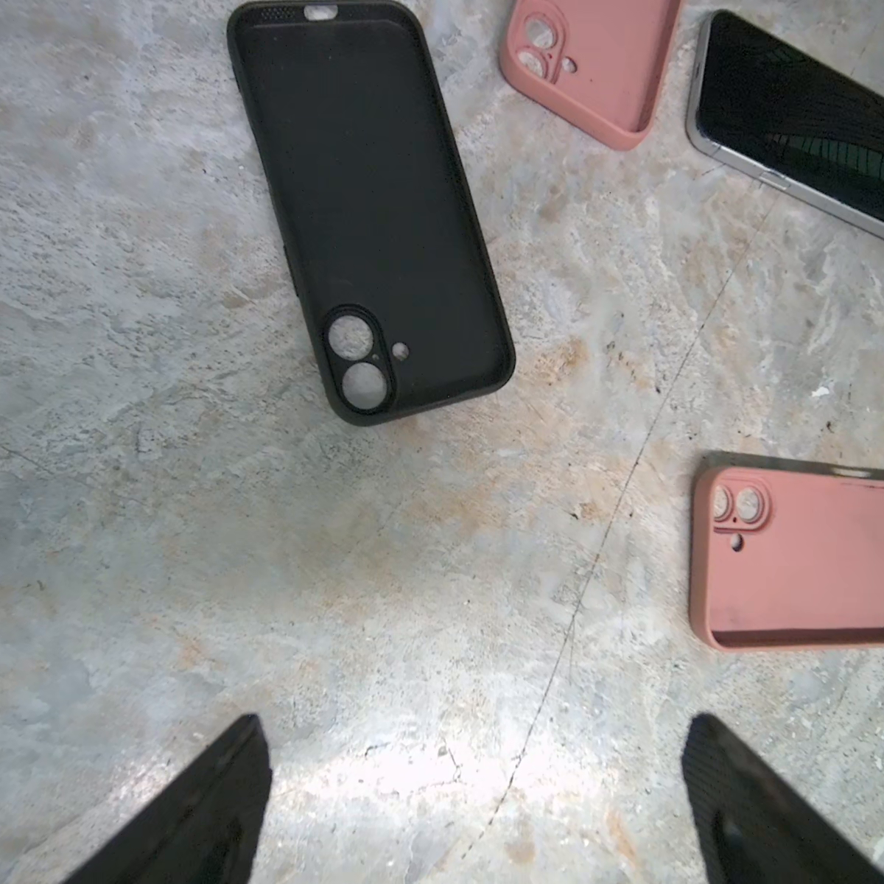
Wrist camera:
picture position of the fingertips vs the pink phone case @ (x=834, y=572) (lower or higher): lower
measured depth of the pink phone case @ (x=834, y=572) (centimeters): 24
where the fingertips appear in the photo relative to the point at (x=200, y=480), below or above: below
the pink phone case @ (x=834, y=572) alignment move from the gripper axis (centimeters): 18 right, 7 down
